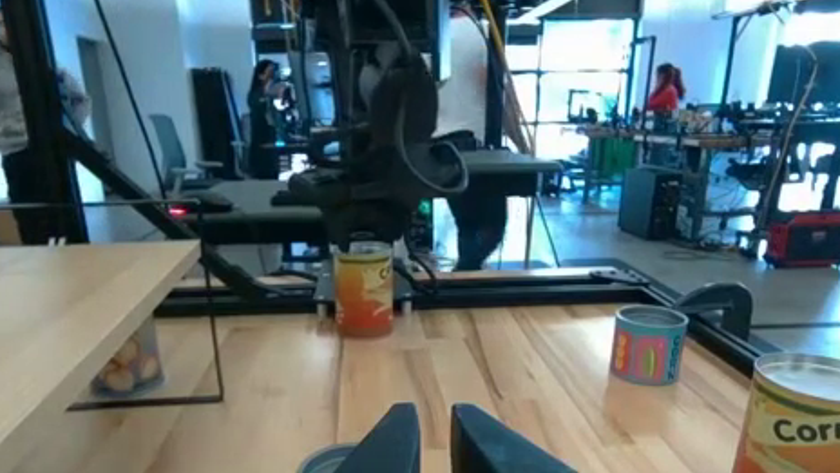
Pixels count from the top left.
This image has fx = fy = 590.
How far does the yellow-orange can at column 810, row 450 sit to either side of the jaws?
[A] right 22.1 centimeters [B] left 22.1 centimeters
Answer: A
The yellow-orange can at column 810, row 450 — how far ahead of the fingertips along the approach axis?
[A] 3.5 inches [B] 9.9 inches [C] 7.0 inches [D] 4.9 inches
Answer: C
